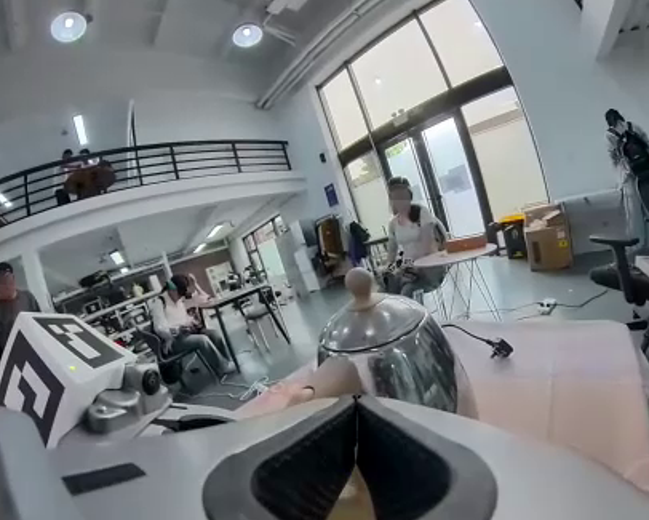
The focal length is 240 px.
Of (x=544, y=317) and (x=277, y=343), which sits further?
(x=277, y=343)

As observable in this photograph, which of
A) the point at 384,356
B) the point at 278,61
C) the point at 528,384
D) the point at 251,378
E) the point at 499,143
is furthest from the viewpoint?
the point at 278,61

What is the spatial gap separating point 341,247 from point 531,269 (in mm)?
3401

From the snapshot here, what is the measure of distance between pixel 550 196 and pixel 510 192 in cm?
62.0

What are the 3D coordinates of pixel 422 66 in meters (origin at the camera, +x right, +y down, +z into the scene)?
(1.541, -3.292, 3.270)

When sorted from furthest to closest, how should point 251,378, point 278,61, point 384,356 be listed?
1. point 278,61
2. point 251,378
3. point 384,356

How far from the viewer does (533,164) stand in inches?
102.25

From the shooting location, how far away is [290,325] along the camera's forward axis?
3.414 metres

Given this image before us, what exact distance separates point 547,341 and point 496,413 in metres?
0.189

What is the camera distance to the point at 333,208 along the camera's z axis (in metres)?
5.071

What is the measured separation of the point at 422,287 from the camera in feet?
5.083

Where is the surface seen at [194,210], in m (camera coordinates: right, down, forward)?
(-2.557, -0.982, 4.508)

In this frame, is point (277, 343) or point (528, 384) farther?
point (277, 343)

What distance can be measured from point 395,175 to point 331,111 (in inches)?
82.52

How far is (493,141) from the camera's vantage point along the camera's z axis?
9.633ft

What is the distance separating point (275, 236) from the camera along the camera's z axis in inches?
245.75

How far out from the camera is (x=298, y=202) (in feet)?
18.940

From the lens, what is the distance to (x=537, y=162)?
2541 millimetres

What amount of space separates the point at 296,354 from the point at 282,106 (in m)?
5.616

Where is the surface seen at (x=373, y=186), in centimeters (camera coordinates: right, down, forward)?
(92.8, -144.3, 454.9)

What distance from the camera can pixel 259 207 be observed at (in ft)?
19.827

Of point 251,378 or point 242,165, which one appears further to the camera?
point 242,165

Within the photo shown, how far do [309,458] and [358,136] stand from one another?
201.77 inches
